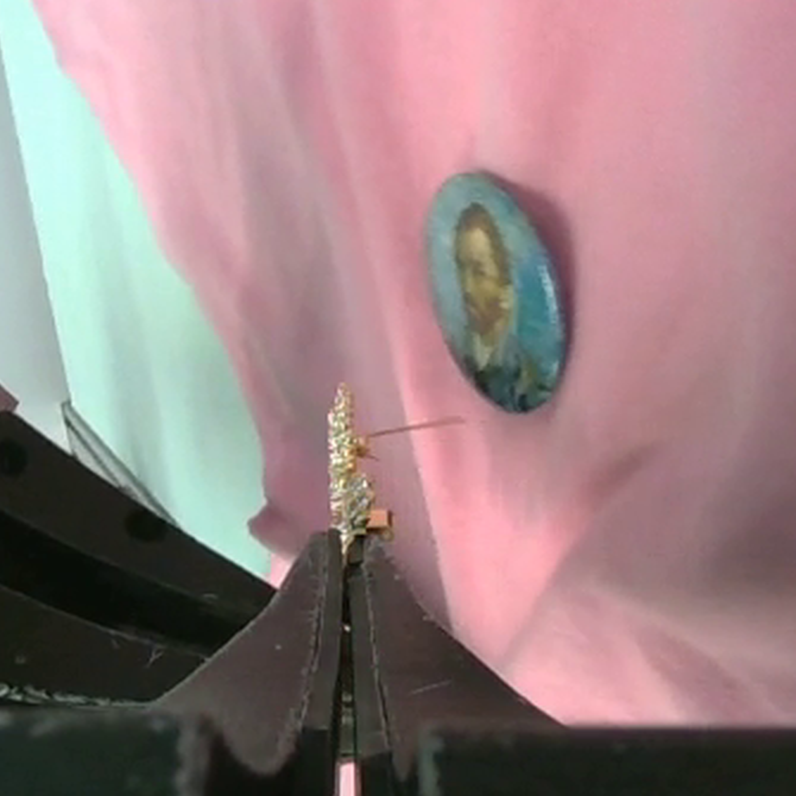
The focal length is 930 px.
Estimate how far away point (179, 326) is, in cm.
38.1
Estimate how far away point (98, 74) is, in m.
0.40
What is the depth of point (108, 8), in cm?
36.1
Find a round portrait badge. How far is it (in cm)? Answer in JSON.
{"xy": [485, 255], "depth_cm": 16.0}
